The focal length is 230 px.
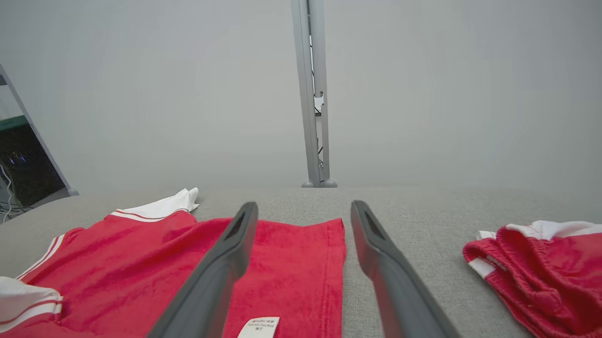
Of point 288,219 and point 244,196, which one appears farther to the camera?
point 244,196

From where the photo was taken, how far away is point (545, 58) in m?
0.49

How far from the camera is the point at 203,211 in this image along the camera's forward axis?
383 millimetres

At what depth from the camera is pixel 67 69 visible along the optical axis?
0.69 m

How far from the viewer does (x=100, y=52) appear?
2.147 feet

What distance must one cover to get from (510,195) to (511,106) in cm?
35.0

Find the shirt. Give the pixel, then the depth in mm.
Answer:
[164, 268], 246 mm

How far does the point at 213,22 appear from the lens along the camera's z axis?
1.907 ft

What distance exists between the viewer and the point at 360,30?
547 millimetres

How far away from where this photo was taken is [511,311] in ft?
0.60

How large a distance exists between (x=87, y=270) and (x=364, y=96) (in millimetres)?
640

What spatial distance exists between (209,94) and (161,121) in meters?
0.20

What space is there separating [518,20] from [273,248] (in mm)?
704

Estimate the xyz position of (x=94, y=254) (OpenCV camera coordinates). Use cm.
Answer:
(-26.8, 8.7, 29.4)

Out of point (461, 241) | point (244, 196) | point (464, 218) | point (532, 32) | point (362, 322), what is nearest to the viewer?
point (362, 322)

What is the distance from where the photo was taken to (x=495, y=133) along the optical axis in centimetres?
58.4

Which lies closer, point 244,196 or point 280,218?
point 280,218

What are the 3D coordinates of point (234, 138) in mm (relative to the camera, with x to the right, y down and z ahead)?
(-202, -151, 711)
